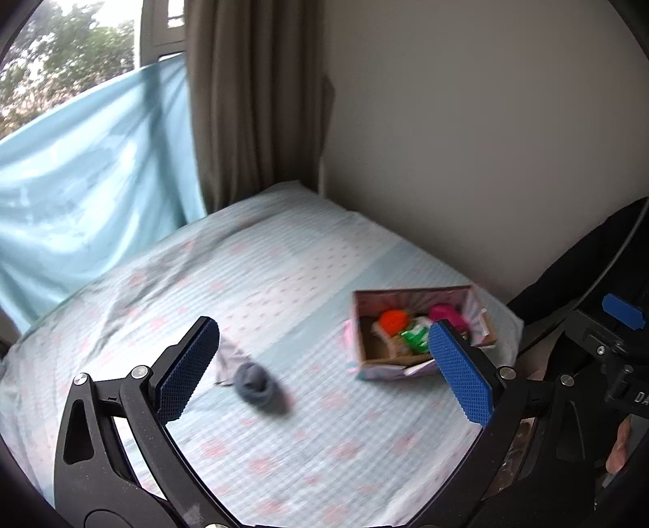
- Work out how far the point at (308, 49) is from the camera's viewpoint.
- 70.2 cm
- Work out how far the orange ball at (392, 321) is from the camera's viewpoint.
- 56.2 cm
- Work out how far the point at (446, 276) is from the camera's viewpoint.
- 77.9 cm
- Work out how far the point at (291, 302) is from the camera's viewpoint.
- 69.1 cm
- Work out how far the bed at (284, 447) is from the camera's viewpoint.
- 39.1 cm
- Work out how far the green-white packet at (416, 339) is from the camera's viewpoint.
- 52.1 cm
